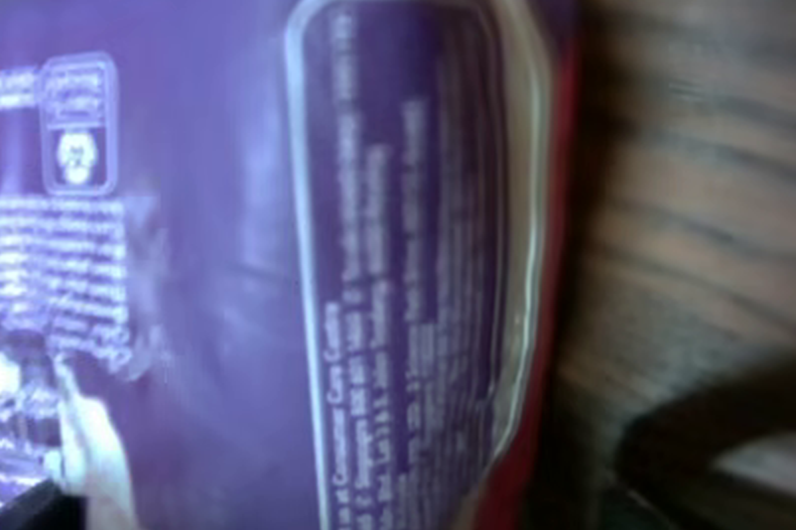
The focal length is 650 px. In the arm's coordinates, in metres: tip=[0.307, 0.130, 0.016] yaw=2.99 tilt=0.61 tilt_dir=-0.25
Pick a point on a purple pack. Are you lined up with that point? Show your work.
Purple pack: at (181, 169)
Spot straight below the gripper: (433, 413)
Error right in the picture ≈ 0.001 m
Error up in the picture ≈ 0.055 m
Picture right, in the arm's axes = (cos(yaw), sin(yaw)) = (cos(2.99), sin(2.99)) = (-0.989, 0.151)
Picture up, in the arm's axes = (-sin(yaw), cos(yaw)) = (-0.151, -0.989)
Move = error right * picture right + error up * picture up = 0.001 * (-0.989, 0.151) + 0.055 * (-0.151, -0.989) = (-0.009, -0.054) m
New position = tip + move = (0.307, 0.130) + (-0.009, -0.054) = (0.298, 0.076) m
Length of the move = sqrt((-0.009)^2 + (-0.054)^2) = 0.055 m
Lined up (within 0.02 m)? 0.055 >= 0.02, so no
